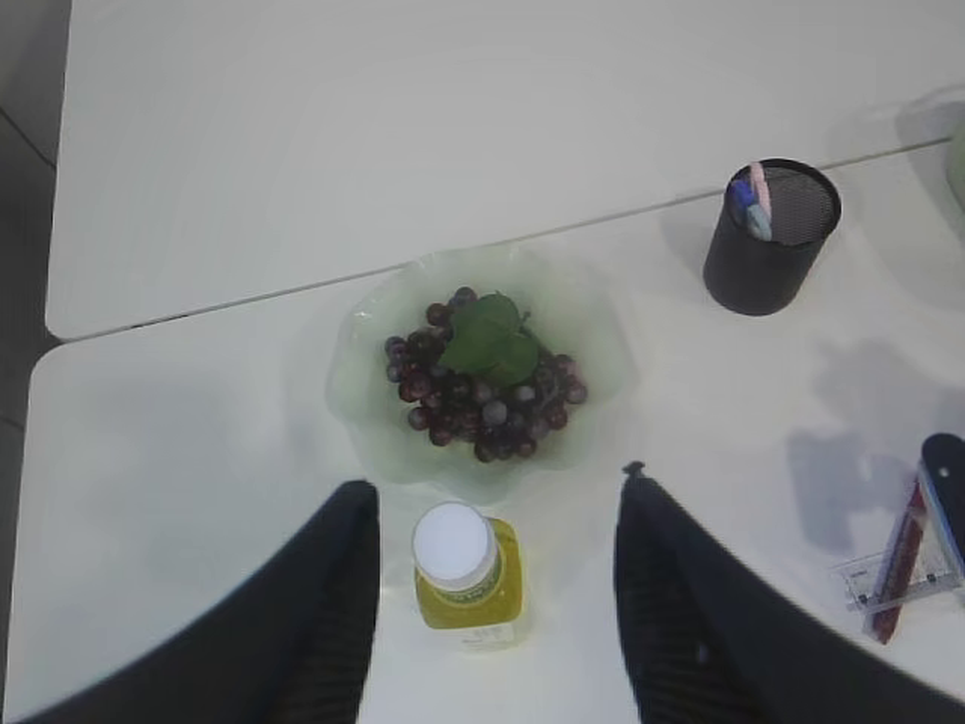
left or right from the gripper to the bottle near x=468, y=551	Left.
fingers to the bottle near x=468, y=551 forward along the gripper's axis	0.194 m.
